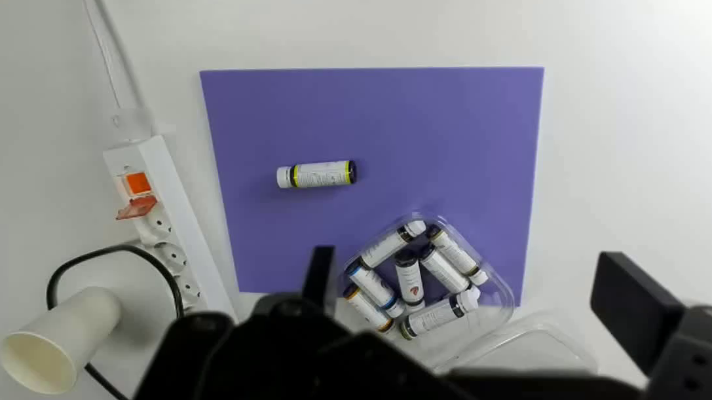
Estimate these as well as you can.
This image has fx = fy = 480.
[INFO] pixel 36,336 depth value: 561 millimetres.
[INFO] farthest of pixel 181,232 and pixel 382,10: Pixel 181,232.
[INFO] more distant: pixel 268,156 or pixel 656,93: Pixel 268,156.
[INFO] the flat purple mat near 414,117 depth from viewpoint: 463 millimetres.
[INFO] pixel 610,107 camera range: 429 millimetres.
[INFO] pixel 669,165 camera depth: 440 millimetres.
